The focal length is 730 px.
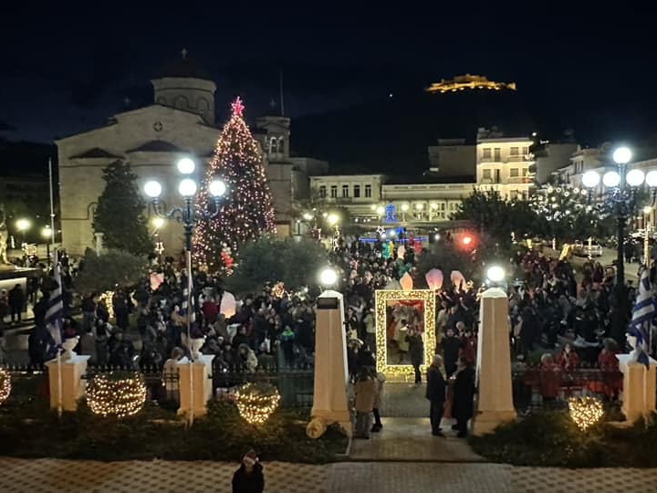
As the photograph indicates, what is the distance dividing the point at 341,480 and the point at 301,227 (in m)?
49.9

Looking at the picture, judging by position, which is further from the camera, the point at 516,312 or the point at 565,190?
the point at 565,190

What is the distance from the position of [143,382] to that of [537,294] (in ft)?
39.9

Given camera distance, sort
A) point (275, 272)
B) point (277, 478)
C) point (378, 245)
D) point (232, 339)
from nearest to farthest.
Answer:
point (277, 478) < point (232, 339) < point (275, 272) < point (378, 245)

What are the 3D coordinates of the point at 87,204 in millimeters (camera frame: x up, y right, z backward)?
(2889, -16409, -50673)

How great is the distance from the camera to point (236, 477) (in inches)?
326

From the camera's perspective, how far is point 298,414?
460 inches

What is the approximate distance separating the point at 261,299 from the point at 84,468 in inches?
363

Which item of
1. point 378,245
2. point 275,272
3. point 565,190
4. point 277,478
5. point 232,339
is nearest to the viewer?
point 277,478

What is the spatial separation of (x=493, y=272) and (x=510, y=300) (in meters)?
0.89

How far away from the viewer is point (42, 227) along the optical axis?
6171 cm

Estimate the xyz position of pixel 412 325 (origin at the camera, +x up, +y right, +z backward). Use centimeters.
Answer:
(-167, 179, -1552)

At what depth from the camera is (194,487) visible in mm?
9936

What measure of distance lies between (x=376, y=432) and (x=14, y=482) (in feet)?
17.6

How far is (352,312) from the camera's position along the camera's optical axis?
1865cm

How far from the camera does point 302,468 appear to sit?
34.5 ft

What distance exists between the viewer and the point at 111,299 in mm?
23074

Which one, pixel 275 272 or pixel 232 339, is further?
pixel 275 272

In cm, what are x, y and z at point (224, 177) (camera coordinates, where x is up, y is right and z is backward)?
(326, -489, -3493)

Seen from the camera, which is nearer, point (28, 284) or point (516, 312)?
point (516, 312)

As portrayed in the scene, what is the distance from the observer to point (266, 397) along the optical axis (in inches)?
438

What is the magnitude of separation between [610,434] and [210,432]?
595cm

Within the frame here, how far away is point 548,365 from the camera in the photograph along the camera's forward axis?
11877mm
